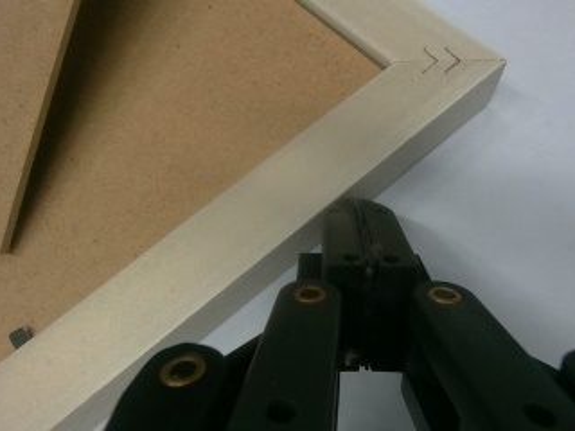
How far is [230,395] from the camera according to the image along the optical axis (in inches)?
2.35

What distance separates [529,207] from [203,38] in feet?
0.516

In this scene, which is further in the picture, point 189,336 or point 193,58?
point 193,58

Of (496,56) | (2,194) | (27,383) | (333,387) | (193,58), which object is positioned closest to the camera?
(333,387)

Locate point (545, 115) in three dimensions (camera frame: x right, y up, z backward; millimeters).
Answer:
(105, 41, -151)

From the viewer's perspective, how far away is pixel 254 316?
12.7 centimetres

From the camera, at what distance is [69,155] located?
0.179 m

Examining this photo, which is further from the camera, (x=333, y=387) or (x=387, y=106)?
(x=387, y=106)

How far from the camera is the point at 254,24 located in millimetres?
179

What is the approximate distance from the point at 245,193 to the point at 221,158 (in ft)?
0.135

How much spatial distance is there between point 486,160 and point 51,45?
0.175 meters

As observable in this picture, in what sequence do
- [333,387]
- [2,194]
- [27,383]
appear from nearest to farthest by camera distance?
[333,387] → [27,383] → [2,194]

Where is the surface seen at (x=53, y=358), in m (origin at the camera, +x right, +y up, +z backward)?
(-0.064, -0.039, -0.111)

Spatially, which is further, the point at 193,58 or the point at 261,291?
the point at 193,58

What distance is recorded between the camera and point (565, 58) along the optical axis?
6.24 inches

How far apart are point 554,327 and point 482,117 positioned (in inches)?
3.34

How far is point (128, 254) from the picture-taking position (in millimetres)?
150

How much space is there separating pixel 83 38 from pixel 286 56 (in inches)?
4.14

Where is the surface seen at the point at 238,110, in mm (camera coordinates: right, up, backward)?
(-20, 44, -167)

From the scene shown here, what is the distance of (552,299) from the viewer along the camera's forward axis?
0.413 feet

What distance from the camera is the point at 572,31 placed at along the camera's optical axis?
0.162 metres

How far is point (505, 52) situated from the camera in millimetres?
165

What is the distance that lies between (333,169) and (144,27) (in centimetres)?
13.4
